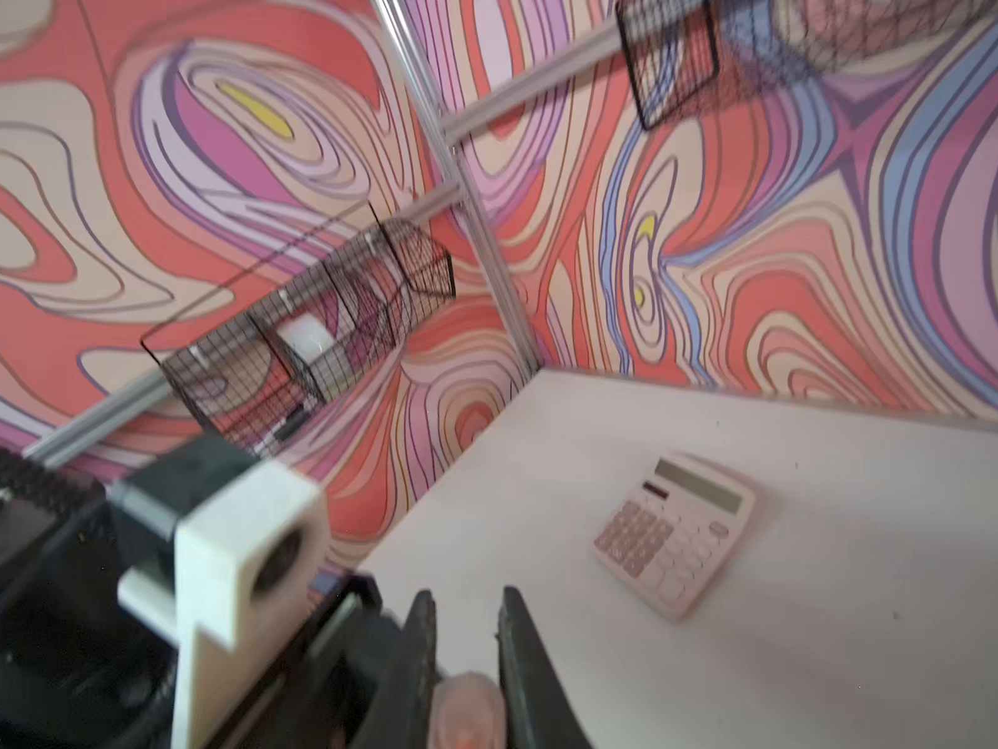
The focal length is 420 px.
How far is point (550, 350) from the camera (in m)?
0.879
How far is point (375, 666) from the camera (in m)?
0.143
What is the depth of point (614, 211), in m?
0.612
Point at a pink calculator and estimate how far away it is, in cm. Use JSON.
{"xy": [670, 534], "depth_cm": 44.6}
